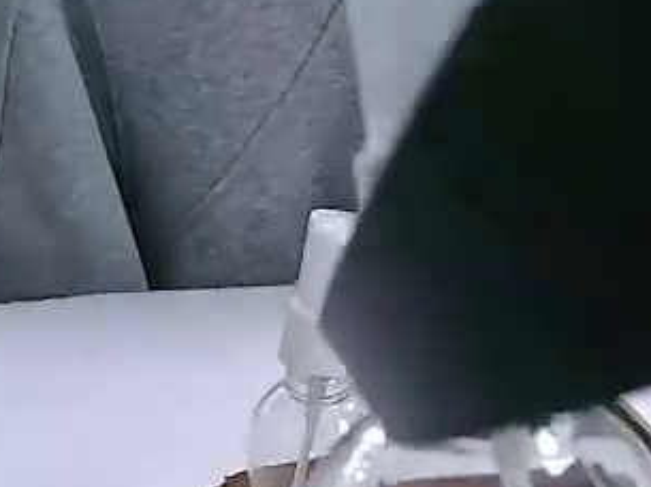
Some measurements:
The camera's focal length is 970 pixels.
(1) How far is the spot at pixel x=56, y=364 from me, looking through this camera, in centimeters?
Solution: Maybe 39.6 cm.
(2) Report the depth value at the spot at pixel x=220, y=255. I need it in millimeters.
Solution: It's roughly 544 mm from the lens.
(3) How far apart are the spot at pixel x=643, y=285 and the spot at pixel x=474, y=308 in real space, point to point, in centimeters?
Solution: The distance is about 1.7 cm.
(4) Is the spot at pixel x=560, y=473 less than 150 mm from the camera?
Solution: Yes.
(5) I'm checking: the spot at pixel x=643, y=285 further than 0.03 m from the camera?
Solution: Yes.
